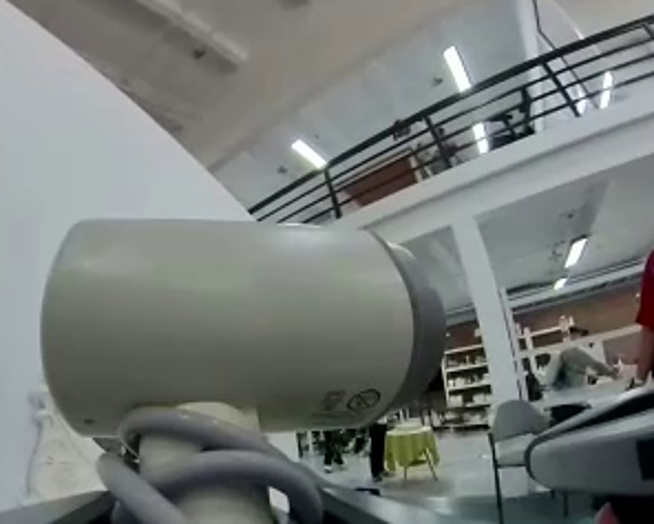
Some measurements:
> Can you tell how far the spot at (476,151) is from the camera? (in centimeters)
358.3 centimeters
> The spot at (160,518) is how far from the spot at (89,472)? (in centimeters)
92.0 centimeters
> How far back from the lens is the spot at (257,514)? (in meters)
0.071 meters
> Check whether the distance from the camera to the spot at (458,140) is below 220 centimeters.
no
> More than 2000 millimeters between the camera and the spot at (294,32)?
yes
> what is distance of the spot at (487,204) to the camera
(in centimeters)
310.1 centimeters
